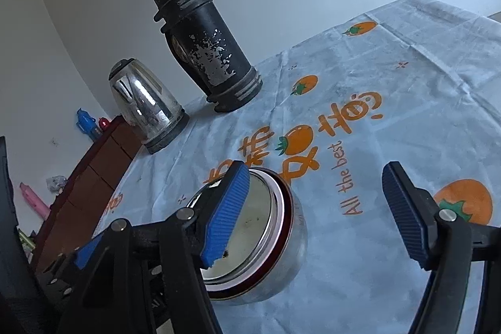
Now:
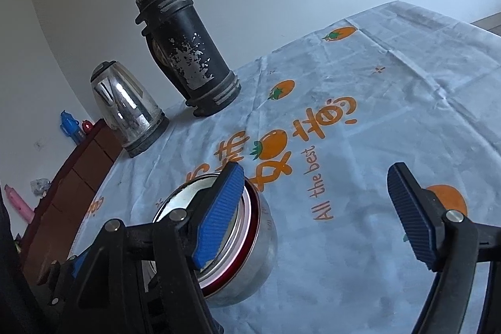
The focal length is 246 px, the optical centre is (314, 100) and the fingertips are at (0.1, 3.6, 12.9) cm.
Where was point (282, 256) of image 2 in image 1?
[310, 251]
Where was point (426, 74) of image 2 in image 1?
[450, 68]
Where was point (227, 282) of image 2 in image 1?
[261, 278]
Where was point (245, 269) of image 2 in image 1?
[279, 265]
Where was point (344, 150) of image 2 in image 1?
[371, 145]
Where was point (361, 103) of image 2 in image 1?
[386, 98]
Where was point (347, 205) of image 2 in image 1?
[376, 200]
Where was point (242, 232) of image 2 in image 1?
[275, 227]
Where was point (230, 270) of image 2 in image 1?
[264, 266]
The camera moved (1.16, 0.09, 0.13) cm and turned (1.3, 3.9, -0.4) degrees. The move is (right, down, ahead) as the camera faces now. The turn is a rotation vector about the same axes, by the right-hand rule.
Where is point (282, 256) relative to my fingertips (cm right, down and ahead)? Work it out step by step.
Same point in image 1: (310, 251)
Lens distortion: too large to triangulate
Depth by eye ≈ 18.1 cm
Right of the camera ≈ -2.7 cm
Down from the camera ≈ 13.6 cm
Offset = (right, down, depth) - fingertips = (-2.7, 13.6, 18.1) - (0.1, 3.6, 12.9) = (-2.8, 10.0, 5.2) cm
Between the fingers? no
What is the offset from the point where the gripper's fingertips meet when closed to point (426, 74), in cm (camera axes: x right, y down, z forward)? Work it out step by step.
Same point in image 1: (450, 68)
Lens distortion: too large to triangulate
Depth by eye ≈ 31.2 cm
Right of the camera ≈ 15.5 cm
Down from the camera ≈ -3.7 cm
Offset = (right, down, depth) - fingertips = (15.5, -3.7, 31.2) - (0.1, 3.6, 12.9) = (15.4, -7.3, 18.3) cm
Between the fingers? no
